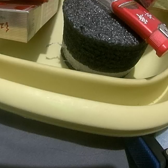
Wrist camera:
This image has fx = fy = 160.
> am i right that the spot at (0,120) is further from camera than the spot at (39,46)
Write 1 for yes and 0 for no.
0
> Let me know whether the silver pack seen at (4,21) is farther from the camera than 6 cm. Write 1 for yes and 0 for no.
1
> How far apart, point to point, are the silver pack seen at (4,21) and the spot at (16,8)? Round it.
1 cm
